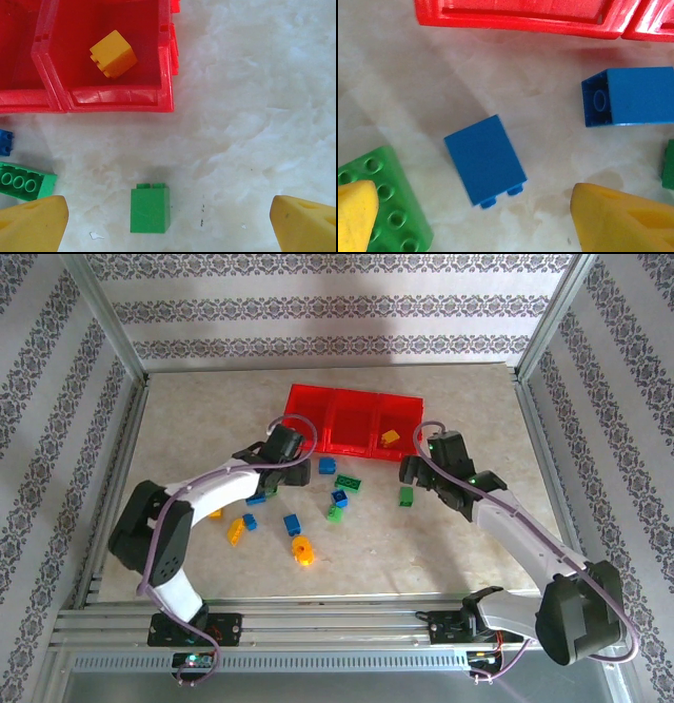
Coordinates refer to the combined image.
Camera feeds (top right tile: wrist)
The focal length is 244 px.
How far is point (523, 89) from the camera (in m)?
0.164
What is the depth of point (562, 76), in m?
0.166
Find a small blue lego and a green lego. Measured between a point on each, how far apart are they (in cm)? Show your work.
Small blue lego: at (485, 160), depth ≈ 12.7 cm
Green lego: at (384, 199), depth ≈ 13.0 cm
Gap across the image ≈ 5.9 cm
Depth gap = 13.0 − 12.7 = 0.3 cm
Distance = √(gap across the image² + depth gap²) = √(5.9² + 0.3²) = 5.9 cm
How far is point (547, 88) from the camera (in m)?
0.165
